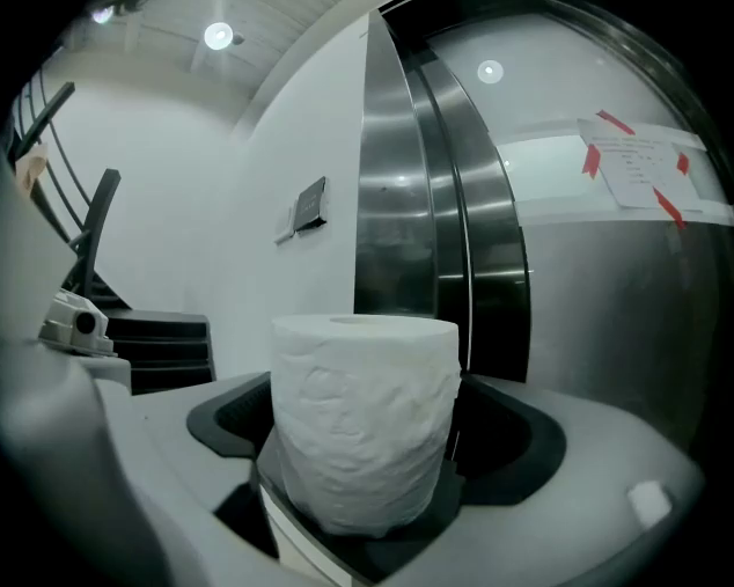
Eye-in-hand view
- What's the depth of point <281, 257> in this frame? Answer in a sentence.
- I'd say 37.5 centimetres.
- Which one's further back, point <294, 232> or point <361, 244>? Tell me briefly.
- Farther: point <294, 232>
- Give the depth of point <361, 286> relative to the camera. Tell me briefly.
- Approximately 16.2 centimetres.
